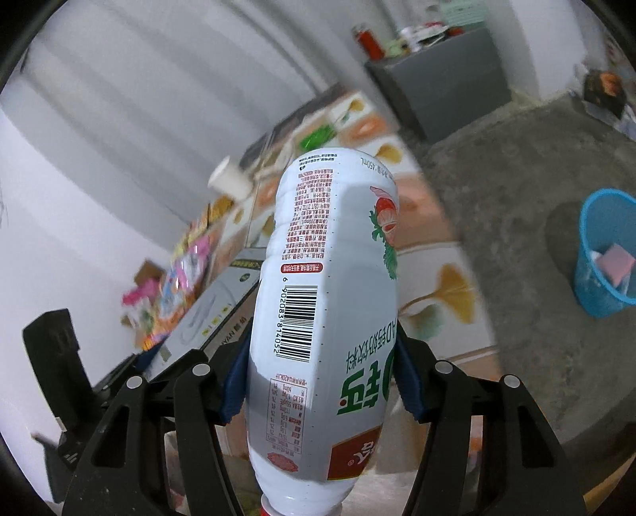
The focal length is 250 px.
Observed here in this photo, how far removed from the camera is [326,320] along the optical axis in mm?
79

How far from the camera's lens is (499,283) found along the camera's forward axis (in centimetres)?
50.2

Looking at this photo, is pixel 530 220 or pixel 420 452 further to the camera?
pixel 530 220

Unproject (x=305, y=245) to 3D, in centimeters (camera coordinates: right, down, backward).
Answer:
(-0.7, -0.6, -9.1)

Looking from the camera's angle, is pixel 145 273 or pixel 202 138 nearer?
pixel 202 138

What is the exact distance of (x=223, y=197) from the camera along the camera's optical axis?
0.549 meters

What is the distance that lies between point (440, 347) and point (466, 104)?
1.047 metres

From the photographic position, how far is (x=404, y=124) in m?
1.010

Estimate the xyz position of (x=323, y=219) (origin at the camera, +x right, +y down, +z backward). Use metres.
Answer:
(0.000, -0.016, -0.093)

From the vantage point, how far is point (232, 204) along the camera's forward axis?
52.7 cm

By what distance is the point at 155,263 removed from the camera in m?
1.233

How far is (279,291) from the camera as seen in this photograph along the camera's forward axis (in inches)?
3.48

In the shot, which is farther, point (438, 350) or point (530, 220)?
point (530, 220)

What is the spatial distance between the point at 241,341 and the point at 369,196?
0.079 m

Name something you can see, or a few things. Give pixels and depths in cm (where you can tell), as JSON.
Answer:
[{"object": "white strawberry-drink bottle", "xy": [325, 301], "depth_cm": 8.2}, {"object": "blue bin", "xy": [608, 253]}]

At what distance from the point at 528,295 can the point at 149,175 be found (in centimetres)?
174.5

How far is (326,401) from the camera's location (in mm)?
71

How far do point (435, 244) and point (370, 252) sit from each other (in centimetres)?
12.3
